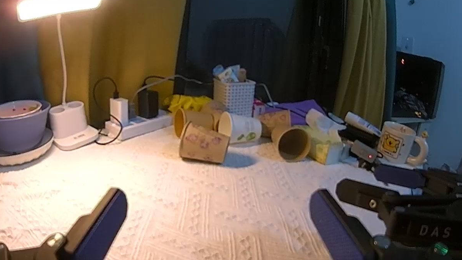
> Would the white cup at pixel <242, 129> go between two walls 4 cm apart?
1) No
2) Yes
1
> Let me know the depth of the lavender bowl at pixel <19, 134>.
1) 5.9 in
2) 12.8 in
2
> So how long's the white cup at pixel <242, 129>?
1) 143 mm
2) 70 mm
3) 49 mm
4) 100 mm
4
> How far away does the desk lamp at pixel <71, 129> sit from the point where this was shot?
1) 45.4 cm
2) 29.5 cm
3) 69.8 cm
1
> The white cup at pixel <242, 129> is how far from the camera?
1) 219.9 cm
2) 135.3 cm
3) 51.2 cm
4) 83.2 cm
3
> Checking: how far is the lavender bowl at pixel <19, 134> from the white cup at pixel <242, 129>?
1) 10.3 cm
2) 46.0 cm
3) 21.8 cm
2
